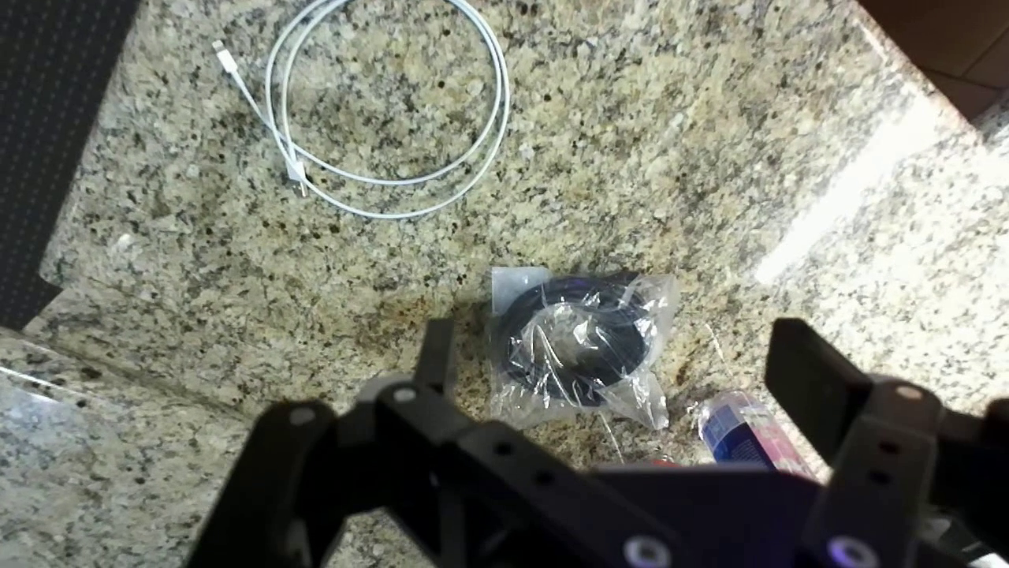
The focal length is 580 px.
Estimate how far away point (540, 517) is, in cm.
7.8
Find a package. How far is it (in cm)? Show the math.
Location: (579, 326)
Edges: (490, 345), (658, 354)
Apparent size = √((658 - 490)² + (354 - 345)²) = 168 px
Real size ≈ 14.5 cm
Depth = focal length · real size / apparent size = 580 · 14.5 / 168 = 50.1 cm
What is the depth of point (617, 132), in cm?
42.8
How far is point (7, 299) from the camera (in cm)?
45.3
